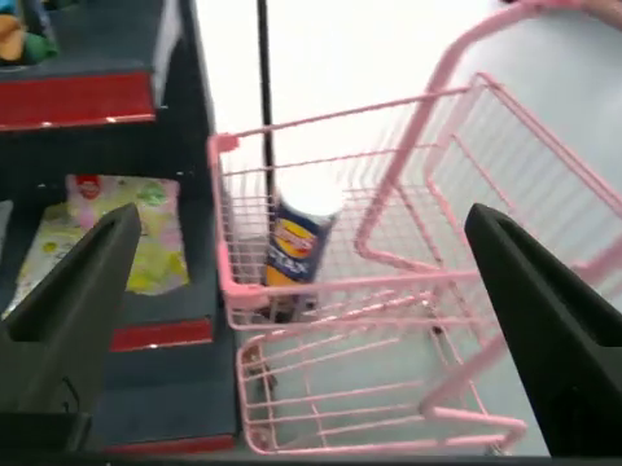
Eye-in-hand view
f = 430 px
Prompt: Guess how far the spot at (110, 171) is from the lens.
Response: around 30.2 in

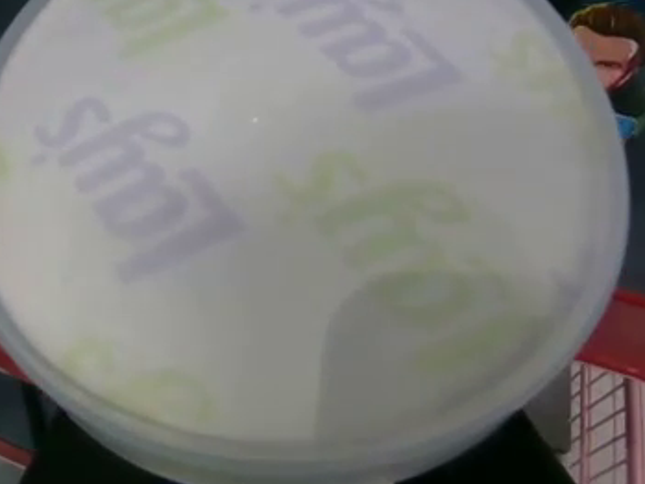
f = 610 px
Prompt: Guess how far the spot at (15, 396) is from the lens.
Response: around 40.1 in

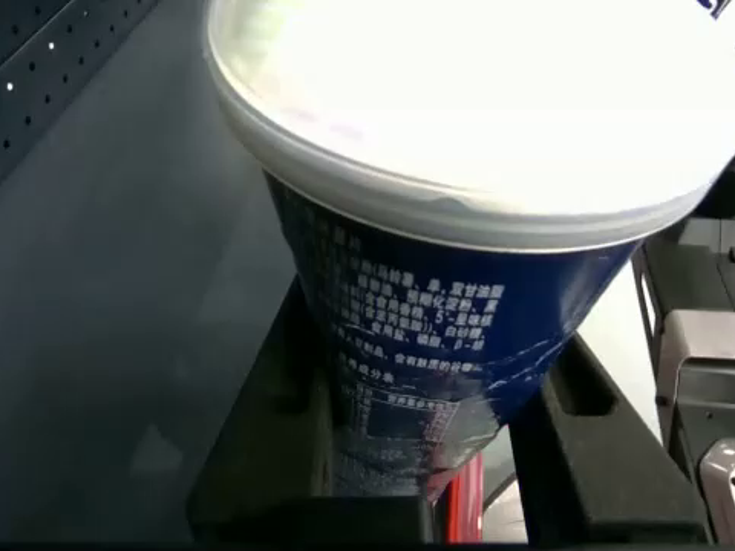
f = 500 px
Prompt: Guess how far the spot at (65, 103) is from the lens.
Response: around 14.7 in

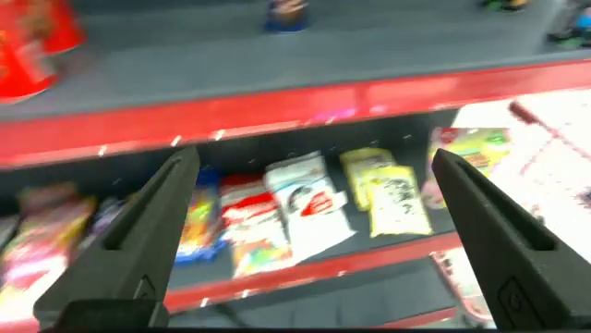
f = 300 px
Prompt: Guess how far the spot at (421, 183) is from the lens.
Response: around 30.5 in

